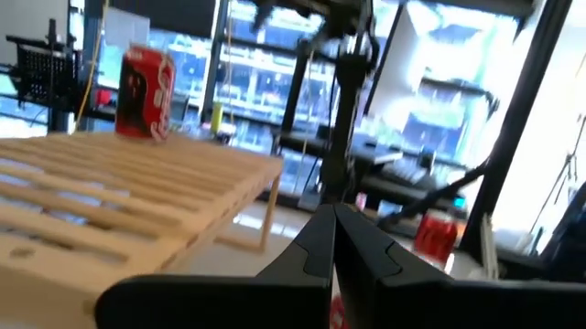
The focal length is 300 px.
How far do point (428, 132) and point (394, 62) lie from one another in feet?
8.420

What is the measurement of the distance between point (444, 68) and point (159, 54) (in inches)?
137.60

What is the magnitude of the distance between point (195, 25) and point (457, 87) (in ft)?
9.473

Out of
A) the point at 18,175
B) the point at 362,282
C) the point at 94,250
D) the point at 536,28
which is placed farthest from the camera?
the point at 536,28

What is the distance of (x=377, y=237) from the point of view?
0.076 meters

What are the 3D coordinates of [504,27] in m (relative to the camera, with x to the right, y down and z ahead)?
(2.177, -1.458, 3.060)

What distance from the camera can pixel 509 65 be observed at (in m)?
3.102

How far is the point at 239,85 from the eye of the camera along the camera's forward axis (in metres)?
3.201

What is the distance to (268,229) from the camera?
515mm

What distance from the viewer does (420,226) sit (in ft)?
1.847

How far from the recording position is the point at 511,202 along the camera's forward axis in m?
3.176

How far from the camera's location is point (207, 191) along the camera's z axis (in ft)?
0.878

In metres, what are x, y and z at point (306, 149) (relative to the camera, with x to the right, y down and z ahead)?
(0.044, -0.074, 1.237)

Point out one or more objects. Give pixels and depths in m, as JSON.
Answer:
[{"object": "shelf", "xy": [119, 192], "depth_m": 0.224}]

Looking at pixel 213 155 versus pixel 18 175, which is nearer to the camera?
pixel 18 175

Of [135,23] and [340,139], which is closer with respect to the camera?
[340,139]

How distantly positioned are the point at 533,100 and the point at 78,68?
2.428m

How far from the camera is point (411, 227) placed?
2.659 ft
